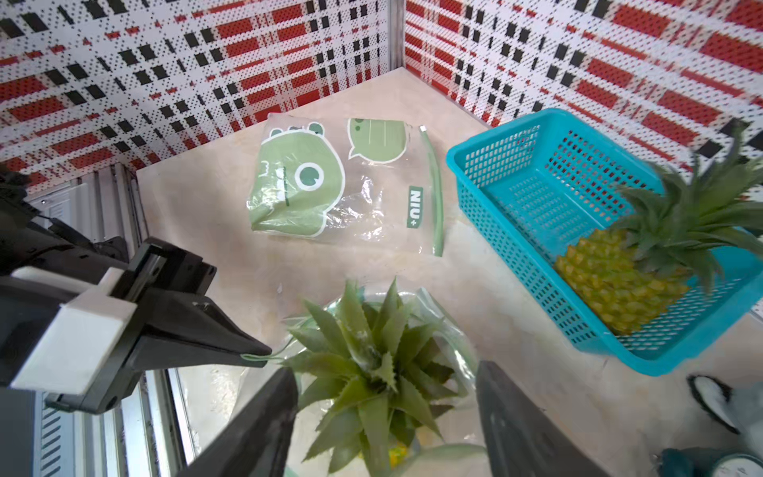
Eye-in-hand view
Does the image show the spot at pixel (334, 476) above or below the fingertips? below
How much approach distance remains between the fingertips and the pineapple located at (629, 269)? approx. 171 mm
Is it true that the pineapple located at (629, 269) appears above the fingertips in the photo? yes
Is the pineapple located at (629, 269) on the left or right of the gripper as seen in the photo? right
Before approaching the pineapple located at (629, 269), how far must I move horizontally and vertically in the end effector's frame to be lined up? right 251 mm; down 65 mm
